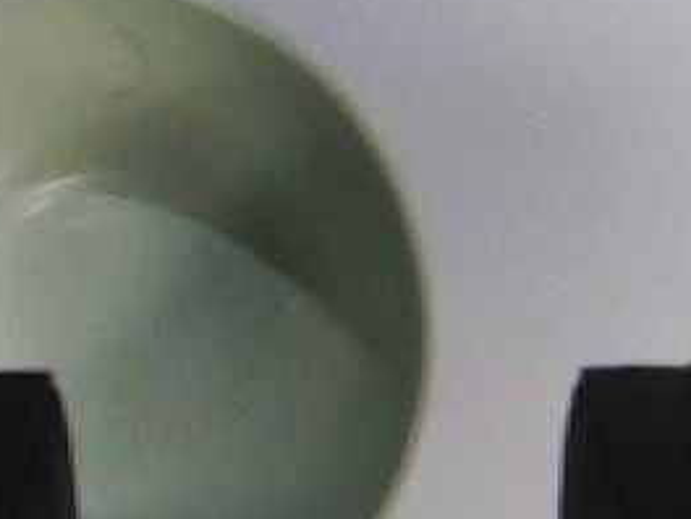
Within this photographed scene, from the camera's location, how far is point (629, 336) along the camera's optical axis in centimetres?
28.4

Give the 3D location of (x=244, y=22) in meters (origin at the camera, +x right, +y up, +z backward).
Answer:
(-0.018, 0.042, -0.224)

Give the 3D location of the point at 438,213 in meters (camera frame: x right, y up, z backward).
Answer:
(0.021, 0.010, -0.286)

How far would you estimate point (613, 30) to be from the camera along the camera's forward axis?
29.0 centimetres

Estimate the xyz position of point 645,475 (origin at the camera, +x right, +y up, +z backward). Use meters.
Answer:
(0.023, -0.016, -0.102)

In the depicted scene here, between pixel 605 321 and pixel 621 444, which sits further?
pixel 605 321

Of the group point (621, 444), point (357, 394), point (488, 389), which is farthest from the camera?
point (488, 389)

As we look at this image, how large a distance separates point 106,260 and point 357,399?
0.199 ft

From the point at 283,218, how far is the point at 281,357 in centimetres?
2.8

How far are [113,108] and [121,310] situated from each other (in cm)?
4.3

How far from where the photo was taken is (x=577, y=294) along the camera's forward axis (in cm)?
28.5

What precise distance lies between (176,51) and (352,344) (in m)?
0.066

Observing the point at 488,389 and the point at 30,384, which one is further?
the point at 488,389

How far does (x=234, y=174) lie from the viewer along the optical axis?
0.260m

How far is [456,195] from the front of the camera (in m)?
0.287

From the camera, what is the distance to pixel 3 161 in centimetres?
25.7

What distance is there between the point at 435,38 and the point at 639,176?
54mm

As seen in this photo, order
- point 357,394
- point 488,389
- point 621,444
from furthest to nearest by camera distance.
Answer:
point 488,389, point 357,394, point 621,444

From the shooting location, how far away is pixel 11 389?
107mm

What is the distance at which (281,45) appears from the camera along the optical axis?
8.81 inches

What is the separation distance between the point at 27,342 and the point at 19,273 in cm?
1.4

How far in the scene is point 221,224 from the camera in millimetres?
268
